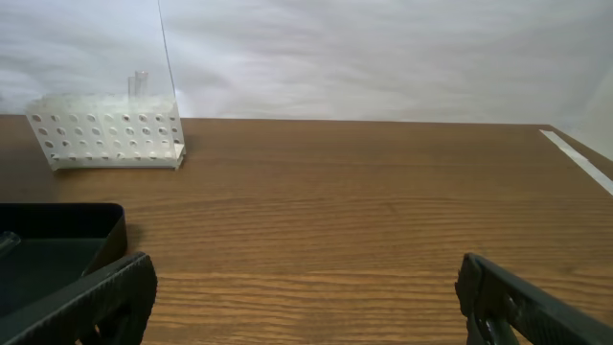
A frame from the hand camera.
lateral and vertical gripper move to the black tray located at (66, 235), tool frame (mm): left 257; down 139
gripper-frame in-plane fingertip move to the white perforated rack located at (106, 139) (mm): left 284; down 89
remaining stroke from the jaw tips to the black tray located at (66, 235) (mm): 183
